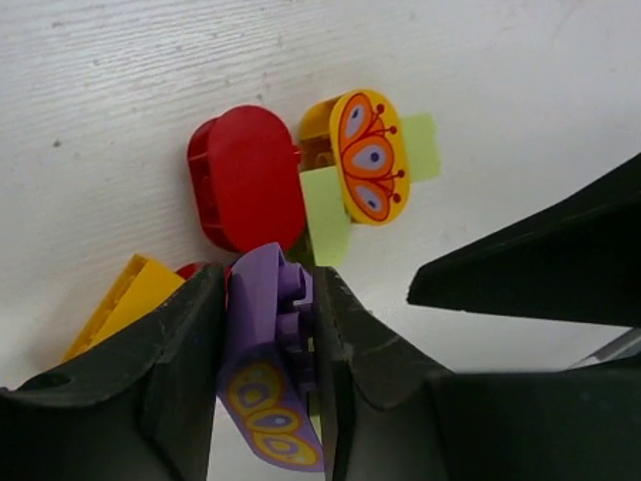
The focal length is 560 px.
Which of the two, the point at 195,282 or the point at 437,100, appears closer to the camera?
the point at 195,282

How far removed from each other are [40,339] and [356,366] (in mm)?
183

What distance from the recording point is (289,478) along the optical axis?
0.908 ft

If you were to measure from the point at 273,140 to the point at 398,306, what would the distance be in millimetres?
123

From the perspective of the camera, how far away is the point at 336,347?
0.301ft

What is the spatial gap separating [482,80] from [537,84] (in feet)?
0.15

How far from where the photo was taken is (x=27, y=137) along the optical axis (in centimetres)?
21.4

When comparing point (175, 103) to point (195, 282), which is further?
point (175, 103)

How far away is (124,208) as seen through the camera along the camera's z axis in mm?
233

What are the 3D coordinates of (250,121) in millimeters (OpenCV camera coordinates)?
(-29, -49, 225)

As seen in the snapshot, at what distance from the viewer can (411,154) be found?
0.870 feet

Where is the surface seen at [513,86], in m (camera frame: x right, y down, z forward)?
(0.117, -0.094, 0.337)

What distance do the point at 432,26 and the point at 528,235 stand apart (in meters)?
0.20

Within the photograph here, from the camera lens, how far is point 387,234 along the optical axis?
11.72 inches

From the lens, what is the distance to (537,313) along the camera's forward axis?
0.531 ft

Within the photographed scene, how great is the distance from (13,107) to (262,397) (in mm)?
160

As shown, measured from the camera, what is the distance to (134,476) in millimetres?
65

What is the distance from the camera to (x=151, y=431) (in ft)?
0.23

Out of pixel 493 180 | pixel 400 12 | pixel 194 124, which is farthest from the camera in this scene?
pixel 493 180

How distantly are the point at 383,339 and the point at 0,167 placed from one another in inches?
7.23

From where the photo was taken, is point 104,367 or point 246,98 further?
point 246,98

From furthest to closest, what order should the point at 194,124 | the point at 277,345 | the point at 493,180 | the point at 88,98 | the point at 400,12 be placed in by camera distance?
the point at 493,180
the point at 400,12
the point at 194,124
the point at 88,98
the point at 277,345

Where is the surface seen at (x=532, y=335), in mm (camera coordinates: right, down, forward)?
(132, 59, 353)
